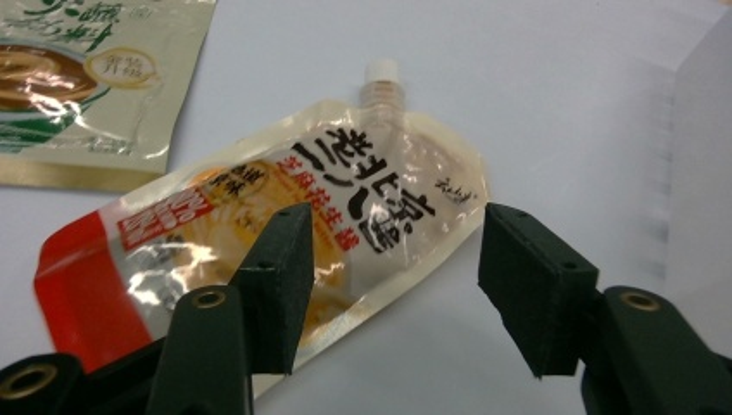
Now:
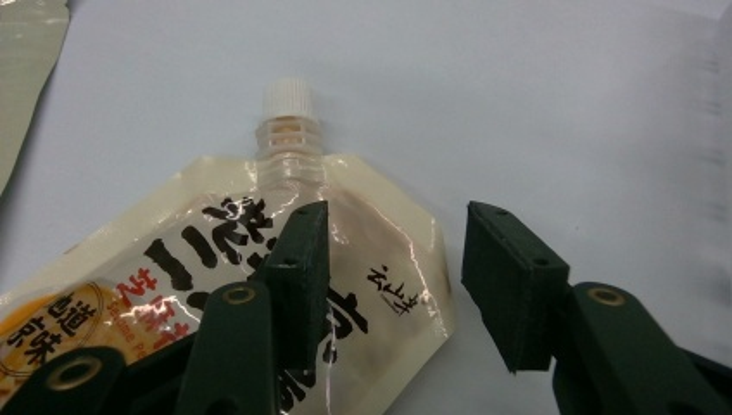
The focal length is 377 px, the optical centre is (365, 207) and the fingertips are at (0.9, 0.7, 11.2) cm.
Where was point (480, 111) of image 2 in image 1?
[508, 104]
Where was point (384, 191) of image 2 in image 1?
[445, 138]
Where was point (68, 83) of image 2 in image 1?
[218, 45]
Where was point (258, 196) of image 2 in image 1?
[360, 130]
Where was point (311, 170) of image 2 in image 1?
[398, 119]
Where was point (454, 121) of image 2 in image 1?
[491, 107]
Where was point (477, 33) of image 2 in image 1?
[508, 56]
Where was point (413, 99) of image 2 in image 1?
[464, 88]
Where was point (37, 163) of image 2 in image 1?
[200, 93]
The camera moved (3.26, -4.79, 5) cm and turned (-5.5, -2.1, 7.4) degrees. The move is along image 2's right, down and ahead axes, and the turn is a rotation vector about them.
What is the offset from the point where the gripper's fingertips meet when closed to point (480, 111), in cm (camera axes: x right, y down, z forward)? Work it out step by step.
Match in image 1: (508, 104)
Lens distortion: small
Corrected for the turn = (508, 104) rotated by (5.5, 2.1, -7.4) degrees = (512, 43)
Disparity in y = 43 - 111 = -68 px
Pixels from centre = 43 - 207 = -164 px
Depth = (focal length * move down - pixels from centre * move ahead) / disparity = (377 * (-4.79) - (-164) * 5) / (-68) = (-1805.83 - (-820)) / (-68) = -985.83 / (-68) = 14.5 cm
Right of the camera = (x - centre x) * depth / focal length = (480 - 365) * 14.5 / 377 = 4.4 cm
Down from the camera = (y - centre y) * depth / focal length = (111 - 207) * 14.5 / 377 = -3.7 cm
Offset = (right, down, depth) - fingertips = (4.4, -3.7, 14.5) - (0.9, 0.7, 11.2) = (3.5, -4.4, 3.3) cm
Would the fingertips close on that exact spot? no
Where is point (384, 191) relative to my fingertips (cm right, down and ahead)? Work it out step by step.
Match in image 1: (445, 138)
Lens distortion: small
Corrected for the turn = (445, 138) rotated by (5.5, 2.1, -7.4) degrees = (449, 88)
Disparity in y = 88 - 191 = -103 px
Pixels from centre = 88 - 207 = -119 px
Depth = (focal length * move down - pixels from centre * move ahead) / disparity = (377 * (-4.79) - (-119) * 5) / (-103) = (-1805.83 - (-595)) / (-103) = -1210.83 / (-103) = 11.8 cm
Right of the camera = (x - centre x) * depth / focal length = (384 - 365) * 11.8 / 377 = 0.6 cm
Down from the camera = (y - centre y) * depth / focal length = (191 - 207) * 11.8 / 377 = -0.5 cm
Offset = (right, down, depth) - fingertips = (0.6, -0.5, 11.8) - (0.9, 0.7, 11.2) = (-0.3, -1.2, 0.6) cm
Would the fingertips close on that exact spot? maybe
